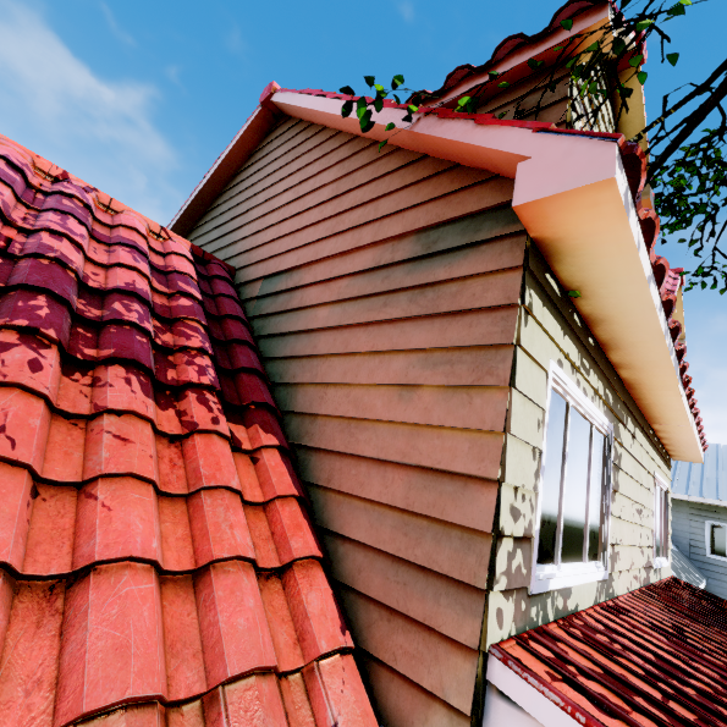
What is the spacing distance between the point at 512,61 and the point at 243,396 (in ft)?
12.2

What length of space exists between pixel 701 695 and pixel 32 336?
417 cm

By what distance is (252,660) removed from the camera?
1649mm

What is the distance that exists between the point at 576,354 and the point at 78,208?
4.35 m

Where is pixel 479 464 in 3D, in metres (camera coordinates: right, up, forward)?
(0.61, -0.53, 2.06)

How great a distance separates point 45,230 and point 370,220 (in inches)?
97.6

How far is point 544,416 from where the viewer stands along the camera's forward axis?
243 cm

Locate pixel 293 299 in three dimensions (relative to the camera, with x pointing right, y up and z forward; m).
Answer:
(-0.68, 0.63, 3.87)

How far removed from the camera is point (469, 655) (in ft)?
5.92

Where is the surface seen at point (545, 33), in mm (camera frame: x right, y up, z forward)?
(1511, 2736, 3173)

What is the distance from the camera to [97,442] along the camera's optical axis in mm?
1958

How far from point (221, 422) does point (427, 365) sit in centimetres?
142

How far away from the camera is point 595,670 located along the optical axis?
6.50ft

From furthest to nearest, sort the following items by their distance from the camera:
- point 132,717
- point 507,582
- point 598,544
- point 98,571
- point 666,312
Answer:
point 598,544 → point 666,312 → point 507,582 → point 98,571 → point 132,717

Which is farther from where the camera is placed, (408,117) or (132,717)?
(408,117)

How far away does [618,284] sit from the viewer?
2610 mm

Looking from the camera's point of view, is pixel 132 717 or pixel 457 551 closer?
pixel 132 717

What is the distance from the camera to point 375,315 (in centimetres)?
299

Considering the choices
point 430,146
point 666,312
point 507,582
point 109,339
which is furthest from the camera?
point 666,312

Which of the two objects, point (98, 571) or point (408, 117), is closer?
point (98, 571)

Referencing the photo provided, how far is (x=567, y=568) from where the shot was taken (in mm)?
2783

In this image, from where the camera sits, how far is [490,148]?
2410 millimetres

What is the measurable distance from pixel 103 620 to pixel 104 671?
6.5 inches
